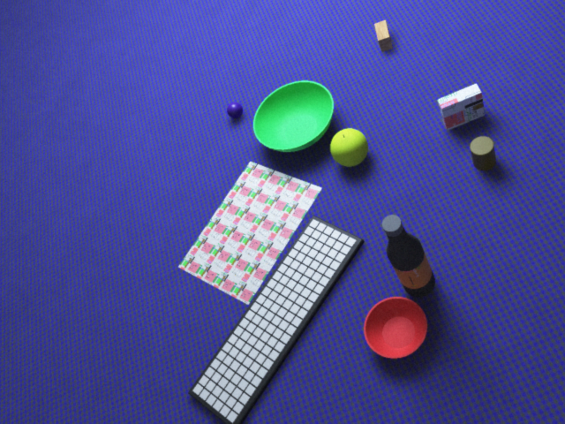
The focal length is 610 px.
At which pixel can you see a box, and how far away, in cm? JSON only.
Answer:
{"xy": [462, 107], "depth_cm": 123.0}

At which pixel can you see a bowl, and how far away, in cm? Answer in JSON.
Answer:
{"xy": [395, 327], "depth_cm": 110.5}

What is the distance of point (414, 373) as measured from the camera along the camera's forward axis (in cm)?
105.6

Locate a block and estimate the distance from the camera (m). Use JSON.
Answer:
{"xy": [383, 35], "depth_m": 1.434}

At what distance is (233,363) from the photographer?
1.177 meters

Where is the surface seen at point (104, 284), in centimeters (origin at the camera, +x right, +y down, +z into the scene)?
(-40.9, 16.8, 142.1)

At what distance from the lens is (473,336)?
41.29 inches

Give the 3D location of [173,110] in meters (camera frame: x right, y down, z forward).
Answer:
(-0.290, -0.269, 1.636)

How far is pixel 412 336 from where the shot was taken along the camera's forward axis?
1.085m

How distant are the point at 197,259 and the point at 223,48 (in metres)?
0.647

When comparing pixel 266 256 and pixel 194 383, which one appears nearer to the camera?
pixel 194 383

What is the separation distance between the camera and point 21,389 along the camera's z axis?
1.358 metres

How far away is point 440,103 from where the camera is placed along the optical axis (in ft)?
4.036

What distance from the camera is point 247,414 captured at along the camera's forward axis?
44.42 inches

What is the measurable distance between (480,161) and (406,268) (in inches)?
11.91

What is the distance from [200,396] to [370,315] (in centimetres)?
35.9

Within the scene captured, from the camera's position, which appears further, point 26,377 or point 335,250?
point 26,377

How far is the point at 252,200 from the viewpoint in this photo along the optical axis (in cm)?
138.3

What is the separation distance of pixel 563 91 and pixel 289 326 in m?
0.724
